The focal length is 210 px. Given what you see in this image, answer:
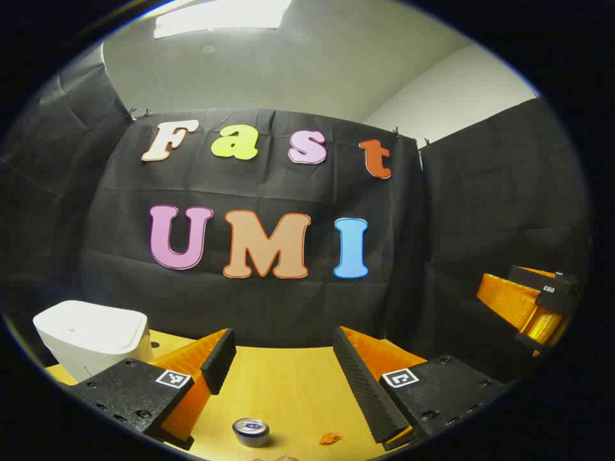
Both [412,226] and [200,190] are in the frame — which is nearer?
[200,190]

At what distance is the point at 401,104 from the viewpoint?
1.321m

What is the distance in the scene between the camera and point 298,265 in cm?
80.3

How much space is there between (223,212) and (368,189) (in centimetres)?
65.7

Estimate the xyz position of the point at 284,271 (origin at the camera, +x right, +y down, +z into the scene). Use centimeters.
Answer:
(-8.9, 18.6, 79.4)

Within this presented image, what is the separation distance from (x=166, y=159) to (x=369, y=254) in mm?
1078

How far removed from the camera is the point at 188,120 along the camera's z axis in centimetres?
80.2

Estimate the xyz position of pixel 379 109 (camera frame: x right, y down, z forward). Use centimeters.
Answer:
(81.6, -146.6, 171.7)

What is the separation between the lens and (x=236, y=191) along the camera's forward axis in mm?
801

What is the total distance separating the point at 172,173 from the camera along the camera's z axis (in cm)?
74.9

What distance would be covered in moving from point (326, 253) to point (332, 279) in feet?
0.419

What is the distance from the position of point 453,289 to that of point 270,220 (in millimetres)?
834

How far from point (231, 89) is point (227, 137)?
1423 millimetres

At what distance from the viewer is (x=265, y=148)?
2.823 feet

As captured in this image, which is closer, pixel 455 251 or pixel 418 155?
pixel 455 251

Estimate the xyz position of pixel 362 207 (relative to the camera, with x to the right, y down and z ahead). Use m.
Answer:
(0.249, -0.114, 0.877)

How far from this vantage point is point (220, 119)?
33.17 inches

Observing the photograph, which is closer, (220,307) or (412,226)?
(220,307)

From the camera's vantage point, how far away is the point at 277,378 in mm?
458

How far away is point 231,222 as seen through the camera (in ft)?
2.538

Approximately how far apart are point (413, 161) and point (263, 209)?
33.08 inches
